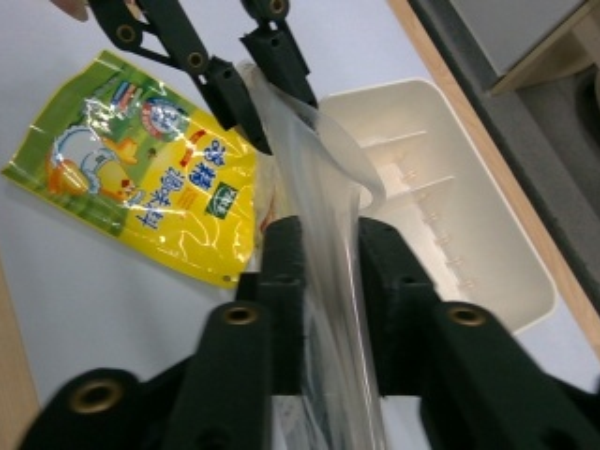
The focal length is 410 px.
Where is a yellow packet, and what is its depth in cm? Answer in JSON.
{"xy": [149, 177], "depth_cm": 34.6}
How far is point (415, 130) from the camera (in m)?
0.405
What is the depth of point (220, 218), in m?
0.358
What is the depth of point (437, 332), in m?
0.066
